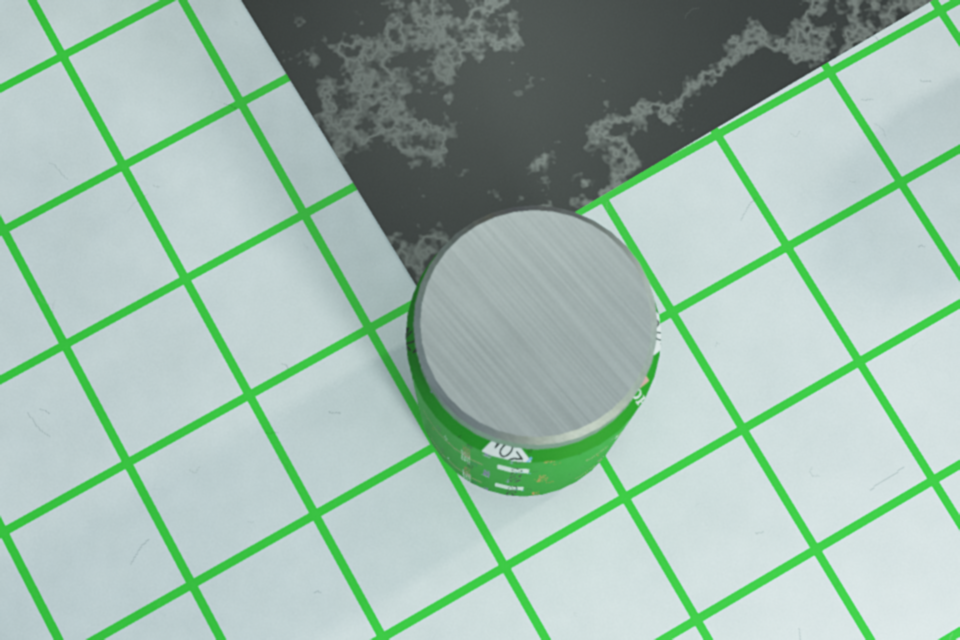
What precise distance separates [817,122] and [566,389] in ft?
0.70

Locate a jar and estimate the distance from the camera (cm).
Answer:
(531, 348), 46.7 cm

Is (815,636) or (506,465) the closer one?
(506,465)

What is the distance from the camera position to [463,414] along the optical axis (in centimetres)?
46.4

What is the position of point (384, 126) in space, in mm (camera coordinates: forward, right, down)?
(624, -36, -73)

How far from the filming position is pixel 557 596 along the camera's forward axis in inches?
23.25

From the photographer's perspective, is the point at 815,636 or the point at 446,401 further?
the point at 815,636

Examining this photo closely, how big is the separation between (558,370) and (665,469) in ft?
0.48

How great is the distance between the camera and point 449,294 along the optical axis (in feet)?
1.54

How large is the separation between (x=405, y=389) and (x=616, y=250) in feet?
0.51

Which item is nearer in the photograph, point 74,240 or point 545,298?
point 545,298

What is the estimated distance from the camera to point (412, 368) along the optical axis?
48.5 cm

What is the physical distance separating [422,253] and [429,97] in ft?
0.20

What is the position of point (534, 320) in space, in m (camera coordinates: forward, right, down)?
(0.469, 0.016, 0.000)

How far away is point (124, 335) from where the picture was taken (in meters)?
0.61

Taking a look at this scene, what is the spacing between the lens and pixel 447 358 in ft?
1.53

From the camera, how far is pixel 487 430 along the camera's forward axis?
0.46 metres

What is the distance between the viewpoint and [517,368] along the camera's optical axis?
1.529 feet
